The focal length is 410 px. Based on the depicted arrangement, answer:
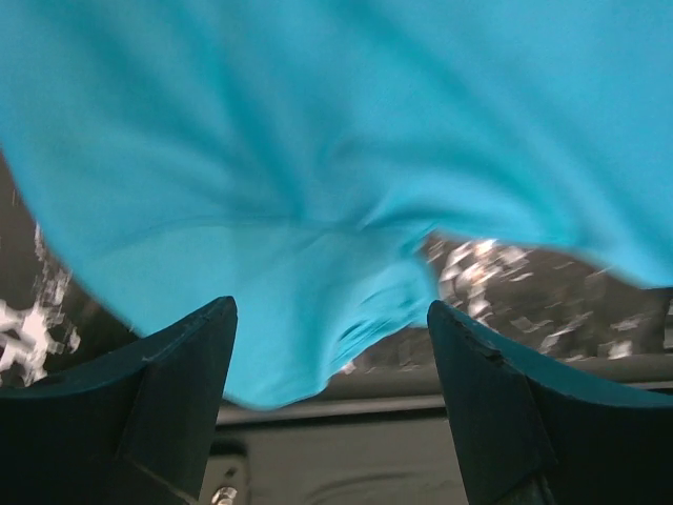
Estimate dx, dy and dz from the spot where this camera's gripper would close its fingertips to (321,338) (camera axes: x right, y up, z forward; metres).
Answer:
(-0.008, -0.028, 0.088)

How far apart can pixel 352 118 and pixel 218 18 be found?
0.225 ft

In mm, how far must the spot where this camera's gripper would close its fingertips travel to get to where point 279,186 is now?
77

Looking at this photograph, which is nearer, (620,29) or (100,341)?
(620,29)

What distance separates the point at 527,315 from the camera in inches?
10.18

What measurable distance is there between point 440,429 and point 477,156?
19.2 centimetres

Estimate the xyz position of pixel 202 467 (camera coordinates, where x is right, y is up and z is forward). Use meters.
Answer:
(-0.038, -0.060, 0.115)

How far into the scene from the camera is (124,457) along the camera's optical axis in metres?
0.073

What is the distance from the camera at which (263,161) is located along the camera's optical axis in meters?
0.192

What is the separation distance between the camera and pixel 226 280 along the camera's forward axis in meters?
0.217

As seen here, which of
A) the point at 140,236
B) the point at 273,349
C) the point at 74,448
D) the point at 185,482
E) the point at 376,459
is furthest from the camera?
the point at 376,459

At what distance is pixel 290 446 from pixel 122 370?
218 mm

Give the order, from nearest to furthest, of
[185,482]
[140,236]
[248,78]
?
[185,482]
[248,78]
[140,236]

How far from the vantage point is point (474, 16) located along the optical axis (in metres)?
0.171

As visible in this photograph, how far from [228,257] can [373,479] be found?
197mm

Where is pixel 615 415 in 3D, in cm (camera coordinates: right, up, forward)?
(3.5, -2.0, 5.1)

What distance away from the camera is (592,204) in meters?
0.231

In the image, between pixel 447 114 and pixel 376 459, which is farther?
pixel 376 459

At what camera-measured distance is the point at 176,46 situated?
167 millimetres

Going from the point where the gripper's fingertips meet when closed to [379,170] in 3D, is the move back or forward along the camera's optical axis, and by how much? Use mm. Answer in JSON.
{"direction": "forward", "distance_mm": 51}

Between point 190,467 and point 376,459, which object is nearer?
point 190,467

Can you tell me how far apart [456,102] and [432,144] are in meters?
0.022

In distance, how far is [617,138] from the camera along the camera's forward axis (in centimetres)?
21.5

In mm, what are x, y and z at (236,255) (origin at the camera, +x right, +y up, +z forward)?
(-53, 1, 212)

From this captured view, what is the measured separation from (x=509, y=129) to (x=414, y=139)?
0.151ft

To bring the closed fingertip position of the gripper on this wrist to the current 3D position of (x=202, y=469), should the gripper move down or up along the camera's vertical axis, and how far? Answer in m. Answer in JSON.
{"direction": "down", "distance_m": 0.041}

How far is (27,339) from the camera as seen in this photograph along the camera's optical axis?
0.700 feet
